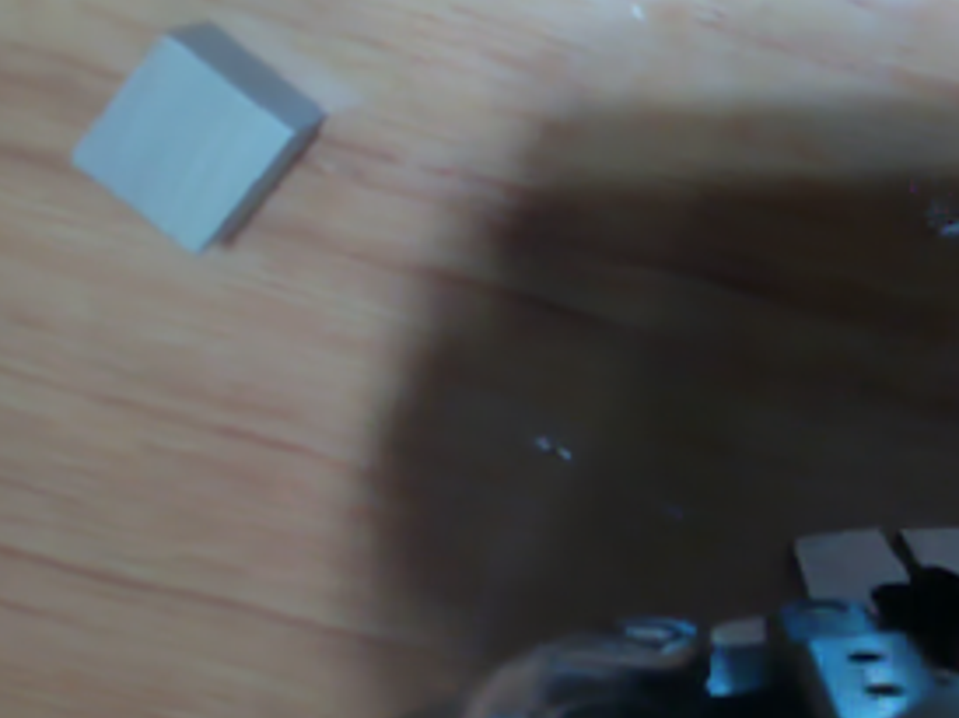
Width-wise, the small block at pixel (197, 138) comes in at 31 millimetres.
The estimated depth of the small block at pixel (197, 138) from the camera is 285 millimetres.
